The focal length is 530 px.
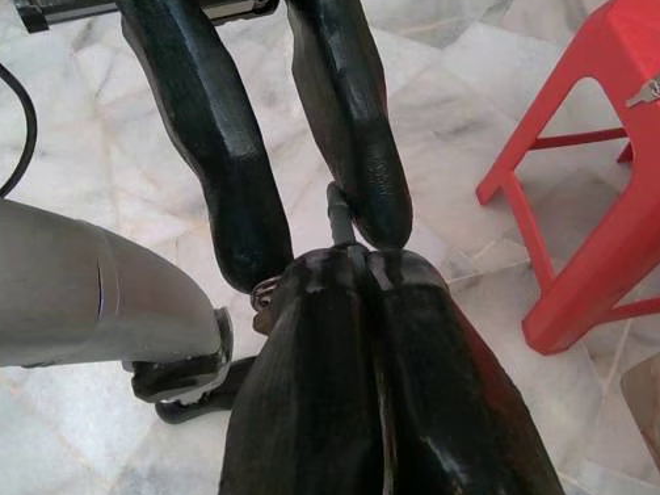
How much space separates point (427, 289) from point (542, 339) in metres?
0.82

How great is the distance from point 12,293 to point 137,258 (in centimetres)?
10.1

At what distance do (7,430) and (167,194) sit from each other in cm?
46.0

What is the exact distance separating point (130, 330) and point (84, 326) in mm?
43

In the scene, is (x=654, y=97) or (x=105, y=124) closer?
(x=654, y=97)

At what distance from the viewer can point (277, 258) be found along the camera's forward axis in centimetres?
10.8

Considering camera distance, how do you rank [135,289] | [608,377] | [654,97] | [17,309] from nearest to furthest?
[17,309] → [135,289] → [654,97] → [608,377]

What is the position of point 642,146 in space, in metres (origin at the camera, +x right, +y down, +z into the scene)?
(0.332, -0.107, 0.548)

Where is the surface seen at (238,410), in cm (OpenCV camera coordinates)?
(-1.2, 2.1, 6.9)

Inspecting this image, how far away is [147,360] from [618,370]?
736mm

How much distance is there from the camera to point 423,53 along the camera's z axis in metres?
1.14

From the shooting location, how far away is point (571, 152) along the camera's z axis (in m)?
1.00

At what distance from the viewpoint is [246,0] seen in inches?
5.40

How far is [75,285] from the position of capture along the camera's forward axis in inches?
11.88

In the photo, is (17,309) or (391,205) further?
(17,309)

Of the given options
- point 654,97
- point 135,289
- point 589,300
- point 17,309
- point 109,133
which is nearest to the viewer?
point 17,309

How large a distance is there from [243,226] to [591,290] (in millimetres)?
691

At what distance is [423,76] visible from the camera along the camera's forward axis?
3.648 ft

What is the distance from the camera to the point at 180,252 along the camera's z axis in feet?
3.12

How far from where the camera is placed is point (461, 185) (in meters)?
0.99

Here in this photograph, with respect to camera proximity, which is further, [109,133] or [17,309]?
[109,133]

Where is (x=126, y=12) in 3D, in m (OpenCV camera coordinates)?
(-0.042, -0.049, 0.110)

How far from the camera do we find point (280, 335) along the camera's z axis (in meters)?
0.07
